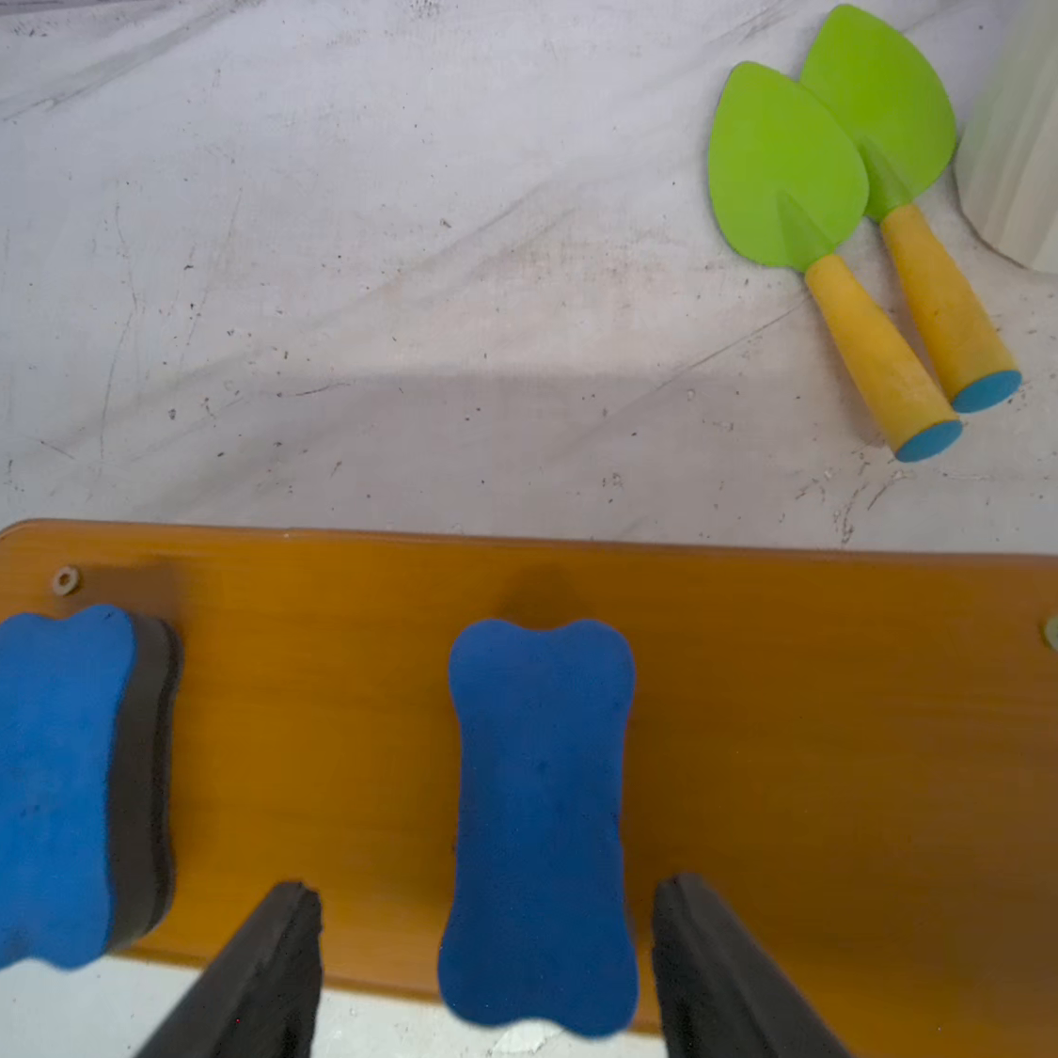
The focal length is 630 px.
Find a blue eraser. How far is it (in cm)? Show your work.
Location: (538, 954)
Edge pixels: (459, 828), (619, 828)
Span in pixels = 619 - 459 = 160 px
Actual span ≈ 3.0 cm
Depth = focal length × actual span / span in pixels = 630 × 3.0 / 160 = 11.8 cm
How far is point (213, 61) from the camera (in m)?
0.40
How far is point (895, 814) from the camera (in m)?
0.13
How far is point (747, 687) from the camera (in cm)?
14.0
